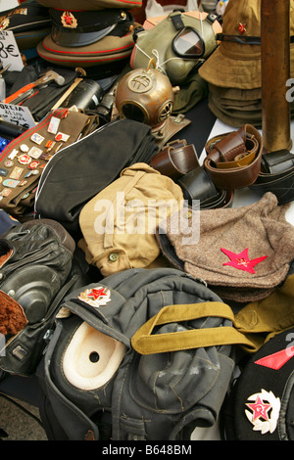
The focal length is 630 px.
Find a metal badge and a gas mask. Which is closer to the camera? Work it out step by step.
Metal badge: at (263, 411), depth: about 82.2 cm
Gas mask: at (175, 44), depth: about 135.0 cm
Depths: 82.2 < 135.0
Closer: metal badge
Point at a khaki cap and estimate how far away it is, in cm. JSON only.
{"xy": [127, 219], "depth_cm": 103.8}
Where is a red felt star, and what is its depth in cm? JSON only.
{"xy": [242, 260], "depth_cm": 98.9}
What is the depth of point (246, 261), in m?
0.987
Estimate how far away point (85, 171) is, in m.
1.129
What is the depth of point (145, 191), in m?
1.077
